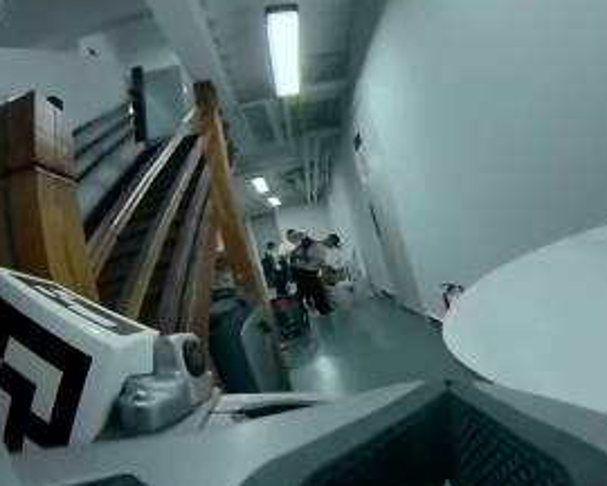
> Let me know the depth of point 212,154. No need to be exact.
It's about 261 cm away.
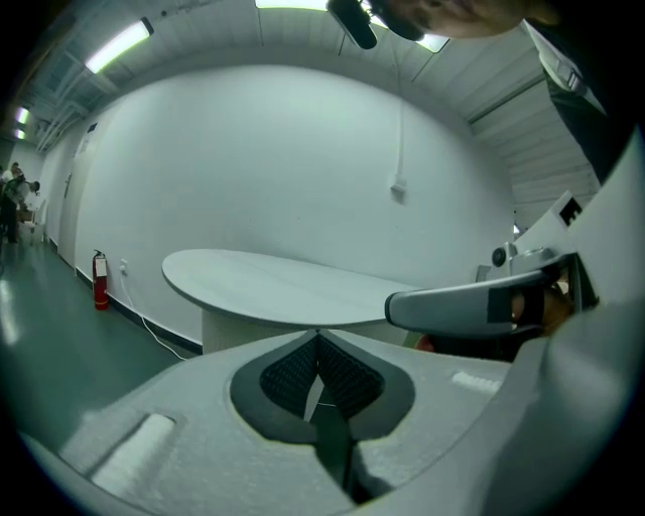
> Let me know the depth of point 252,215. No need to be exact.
It's about 73 cm away.
